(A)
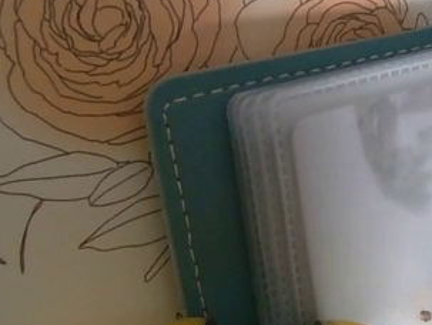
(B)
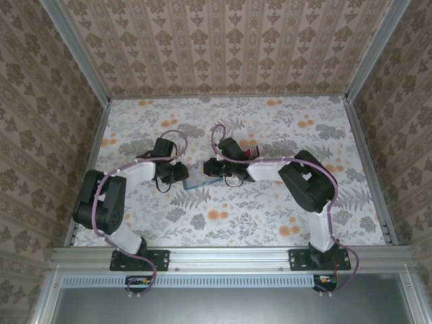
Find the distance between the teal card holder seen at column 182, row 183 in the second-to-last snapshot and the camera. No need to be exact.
9 cm.
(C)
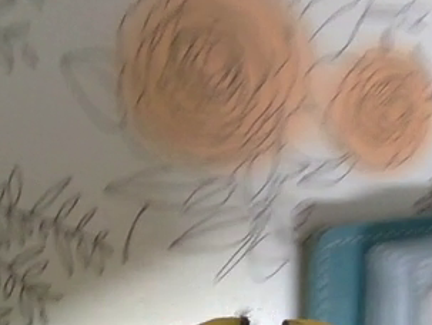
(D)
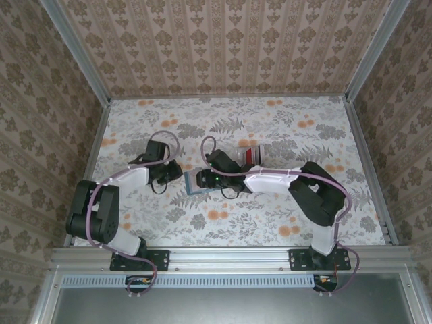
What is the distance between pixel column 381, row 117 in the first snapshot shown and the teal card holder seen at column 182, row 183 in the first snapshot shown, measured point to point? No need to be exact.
3 cm.
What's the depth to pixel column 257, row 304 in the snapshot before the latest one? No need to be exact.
12 cm.
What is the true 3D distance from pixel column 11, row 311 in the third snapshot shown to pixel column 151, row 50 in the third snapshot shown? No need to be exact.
5 cm.
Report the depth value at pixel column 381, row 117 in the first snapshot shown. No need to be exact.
9 cm.
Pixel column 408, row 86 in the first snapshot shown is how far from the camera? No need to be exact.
9 cm.
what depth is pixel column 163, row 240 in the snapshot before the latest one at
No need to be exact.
11 cm.
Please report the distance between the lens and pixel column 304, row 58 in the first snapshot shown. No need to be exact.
9 cm.
